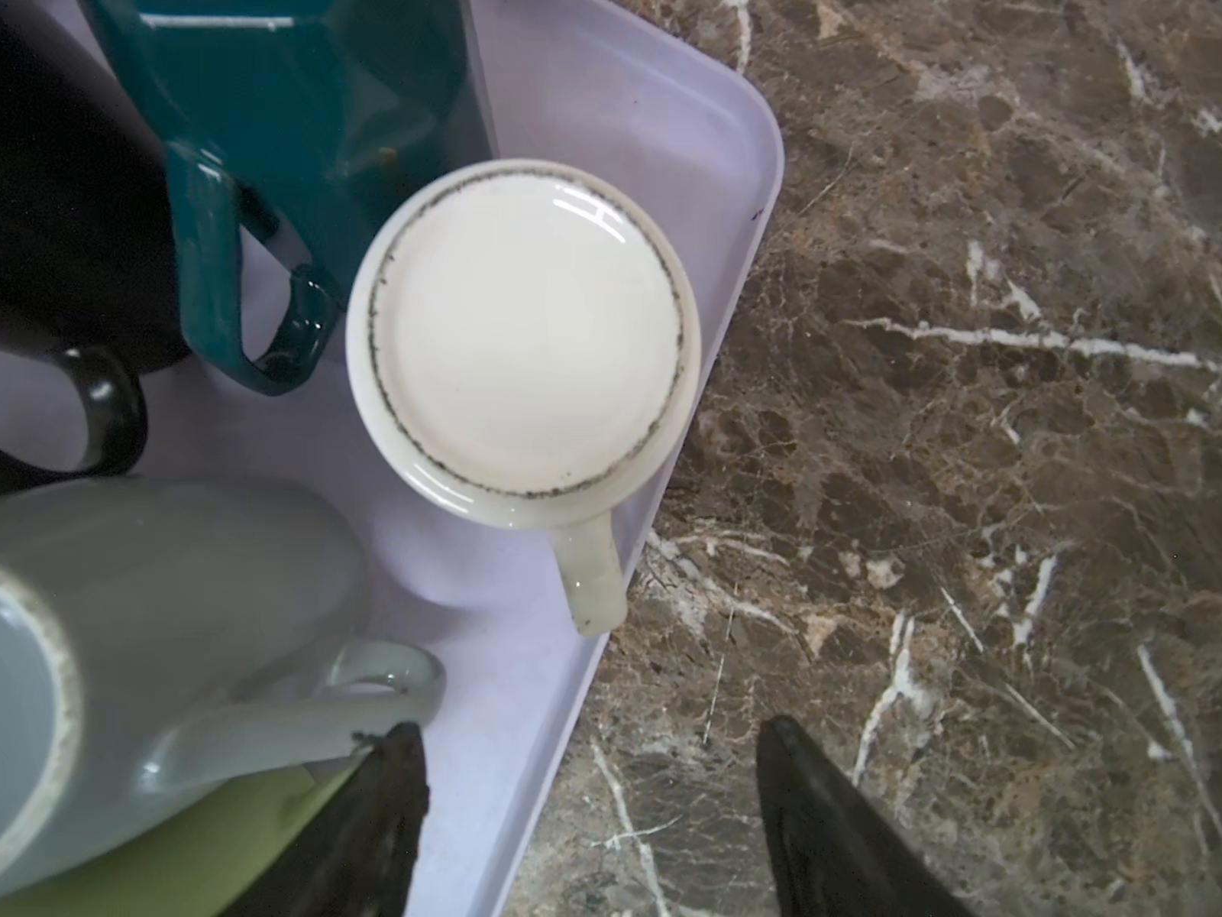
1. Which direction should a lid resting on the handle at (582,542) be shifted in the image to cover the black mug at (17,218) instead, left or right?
left
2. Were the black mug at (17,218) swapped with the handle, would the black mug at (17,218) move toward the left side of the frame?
no
